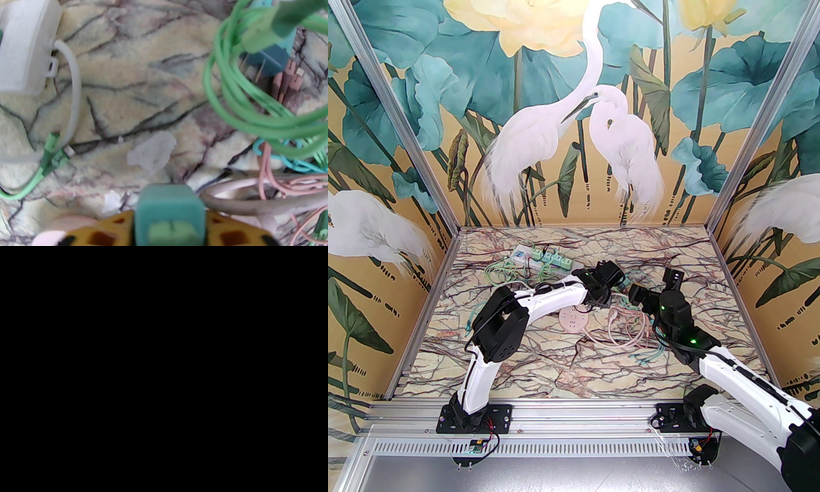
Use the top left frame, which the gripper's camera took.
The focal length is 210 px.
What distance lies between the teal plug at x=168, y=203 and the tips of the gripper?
26 millimeters

